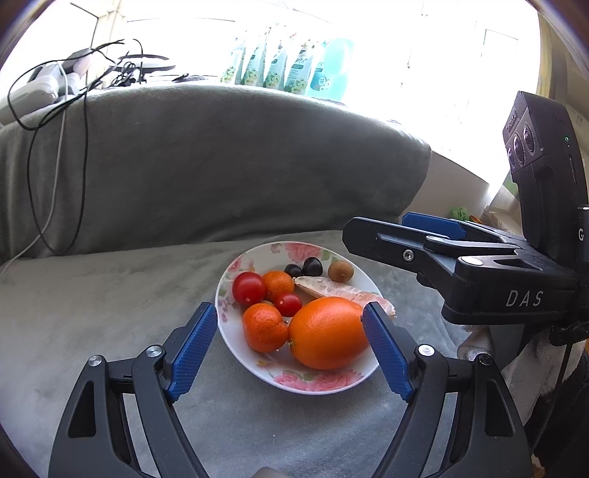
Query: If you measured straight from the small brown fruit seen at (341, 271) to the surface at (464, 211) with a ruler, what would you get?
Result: 67.2 cm
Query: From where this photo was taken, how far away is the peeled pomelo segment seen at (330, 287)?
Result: 23.8 cm
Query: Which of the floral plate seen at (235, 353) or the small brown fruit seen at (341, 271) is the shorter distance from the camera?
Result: the floral plate
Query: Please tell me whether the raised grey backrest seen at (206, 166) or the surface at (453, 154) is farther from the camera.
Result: the surface at (453, 154)
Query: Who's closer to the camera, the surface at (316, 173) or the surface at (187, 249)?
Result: the surface at (187, 249)
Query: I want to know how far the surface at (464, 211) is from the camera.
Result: 60.6 cm
